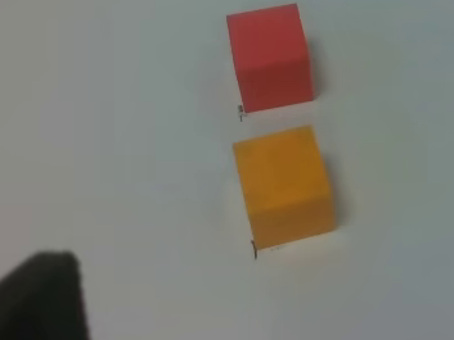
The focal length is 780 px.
Does the ray from the fingers go within 4 centimetres of the red block at (266,39)? True or false?
Answer:
false
State the lateral offset of the orange cube at (284,182) with respect to the gripper tips. (Unit: centimetres)
Answer:
1.4 centimetres to the left
How far is the orange cube at (284,182) beyond where the jaws currently end, along the gripper axis? (Unit: centimetres)
Answer:
about 22.6 centimetres
Along the gripper's pointing direction, would the red block at (266,39) lie beyond a 70 centimetres advance? True or false?
Answer:
false
